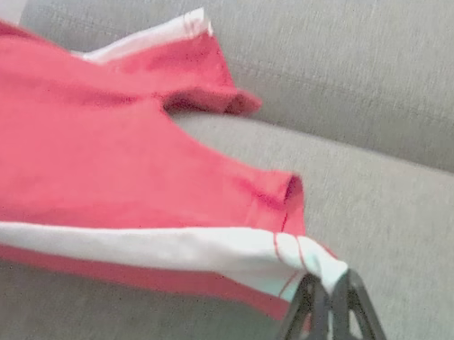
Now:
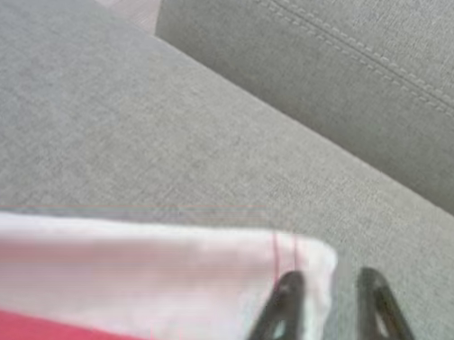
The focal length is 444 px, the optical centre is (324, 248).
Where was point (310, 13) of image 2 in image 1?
[139, 30]
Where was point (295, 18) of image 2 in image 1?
[128, 36]
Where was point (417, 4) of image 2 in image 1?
[220, 7]
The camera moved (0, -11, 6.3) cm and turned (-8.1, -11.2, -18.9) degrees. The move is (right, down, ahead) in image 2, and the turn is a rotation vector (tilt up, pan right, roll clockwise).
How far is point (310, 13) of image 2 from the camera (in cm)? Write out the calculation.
Match in image 1: (139, 30)
Lens distortion: small
Without the rotation = (139, 30) rotated by (8.1, 11.2, 18.9) degrees = (314, -79)
Parallax in y = -79 - 13 = -92 px
Pixels from centre = -79 - 248 = -327 px
Depth = (focal length * move down - pixels from centre * move ahead) / parallax = (444 * (-11) - (-327) * 6.3) / (-92) = (-4884 - (-2060.1)) / (-92) = -2823.9 / (-92) = 30.7 cm
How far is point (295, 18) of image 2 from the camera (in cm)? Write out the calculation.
Match in image 1: (128, 36)
Lens distortion: small
Without the rotation = (128, 36) rotated by (8.1, 11.2, 18.9) degrees = (301, -75)
Parallax in y = -75 - 18 = -93 px
Pixels from centre = -75 - 248 = -323 px
Depth = (focal length * move down - pixels from centre * move ahead) / parallax = (444 * (-11) - (-323) * 6.3) / (-93) = (-4884 - (-2034.9)) / (-93) = -2849.1 / (-93) = 30.6 cm
